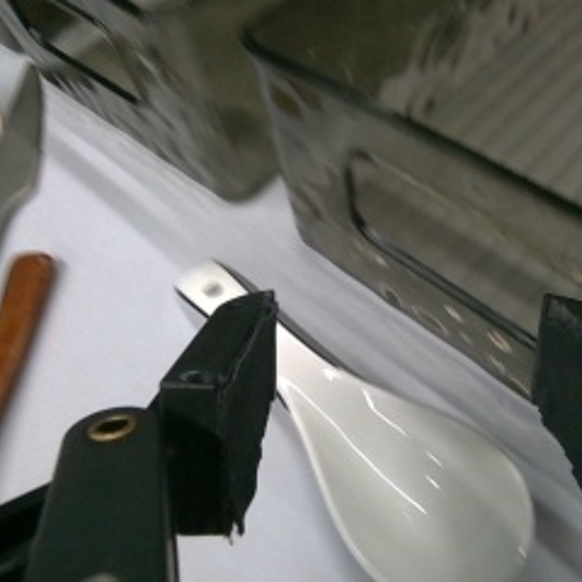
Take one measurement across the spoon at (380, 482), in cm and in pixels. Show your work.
Real size ≈ 3.8 cm
Edge pixels: (347, 544), (421, 407)
Size in the image = √((421 − 347)² + (544 − 407)²) = 156 px
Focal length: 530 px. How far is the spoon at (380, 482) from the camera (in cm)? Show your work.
Distance from the camera = focal length × real size / size in the image = 530 × 3.8 / 156 = 12.9 cm
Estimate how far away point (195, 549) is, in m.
0.14
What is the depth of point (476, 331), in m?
0.14
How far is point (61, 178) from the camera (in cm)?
21.9
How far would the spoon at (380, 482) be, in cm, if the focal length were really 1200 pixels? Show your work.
Distance from the camera = focal length × real size / size in the image = 1200 × 3.8 / 156 = 29.2 cm
